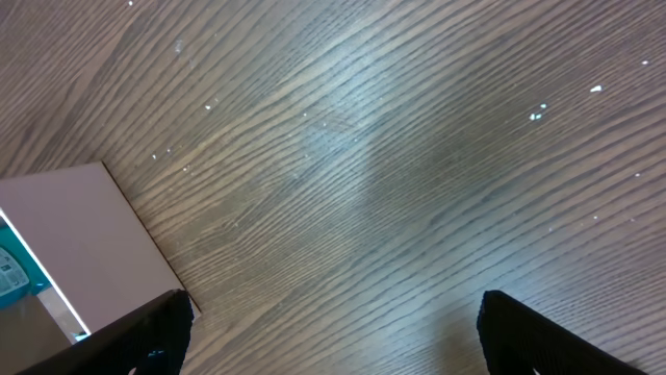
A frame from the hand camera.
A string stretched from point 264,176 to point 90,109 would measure 186 millimeters.
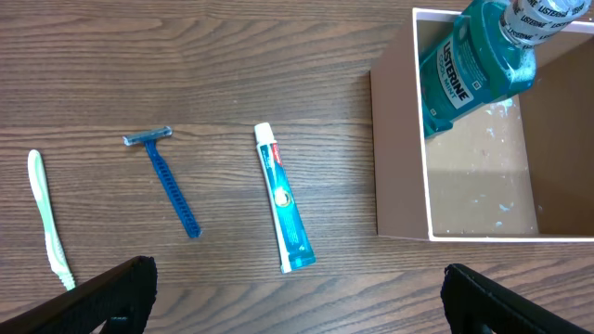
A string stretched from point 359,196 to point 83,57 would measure 319 millimeters.
